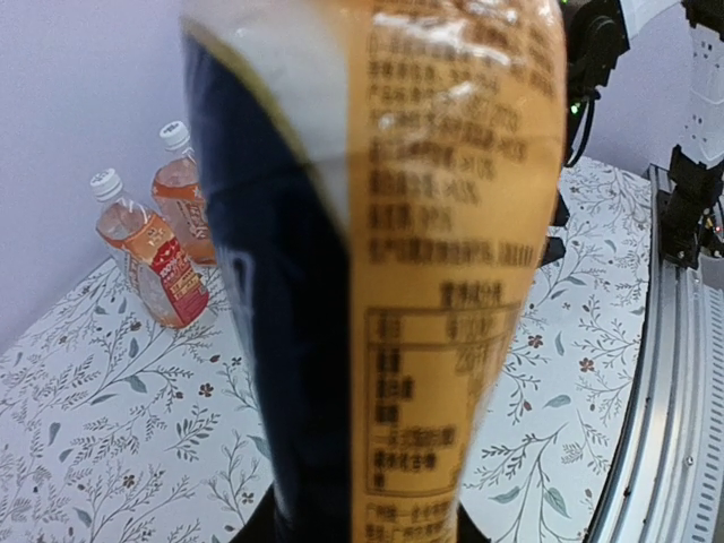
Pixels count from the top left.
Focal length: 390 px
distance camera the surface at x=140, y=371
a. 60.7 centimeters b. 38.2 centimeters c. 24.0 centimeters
b.
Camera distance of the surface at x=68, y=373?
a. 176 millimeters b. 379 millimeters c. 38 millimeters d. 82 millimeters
b.
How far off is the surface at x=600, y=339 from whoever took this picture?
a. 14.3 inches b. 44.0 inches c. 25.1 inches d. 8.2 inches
a.
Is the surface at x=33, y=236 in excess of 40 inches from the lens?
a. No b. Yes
a.
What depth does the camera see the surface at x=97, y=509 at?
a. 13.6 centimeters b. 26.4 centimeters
b.
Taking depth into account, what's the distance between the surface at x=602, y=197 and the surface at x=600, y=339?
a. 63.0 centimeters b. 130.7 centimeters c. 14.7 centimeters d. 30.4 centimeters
d.
